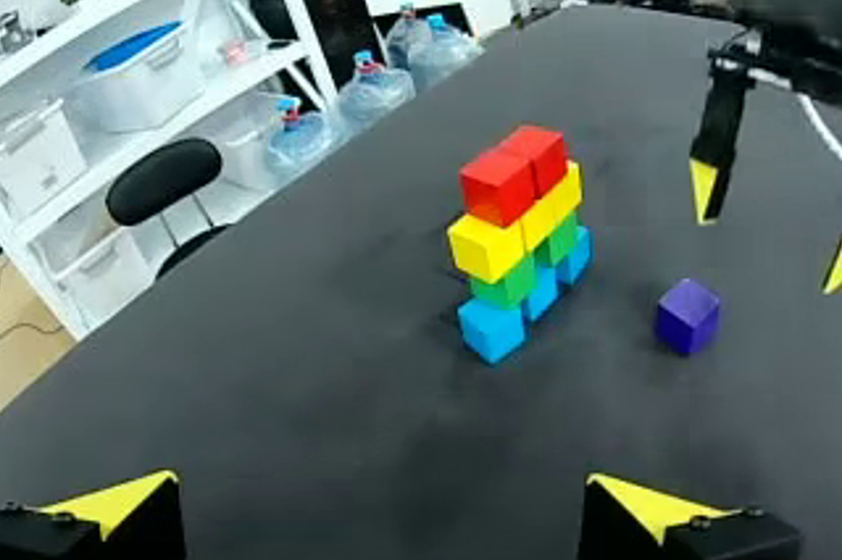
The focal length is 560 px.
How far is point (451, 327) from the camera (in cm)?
38.5
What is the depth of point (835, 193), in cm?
35.4
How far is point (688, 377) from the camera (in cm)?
29.6
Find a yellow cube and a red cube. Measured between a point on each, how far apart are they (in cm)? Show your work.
Yellow cube: pixel (485, 248), depth ≈ 30.4 cm
Red cube: pixel (495, 177), depth ≈ 29.4 cm
Offset across the image ≈ 3.9 cm
Depth offset = 30.4 - 29.4 = 1.0 cm
Total distance = √(offset across the image² + depth offset²) = √(3.9² + 1.0²) = 4.0 cm
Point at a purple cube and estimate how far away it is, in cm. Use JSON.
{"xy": [688, 314], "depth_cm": 29.3}
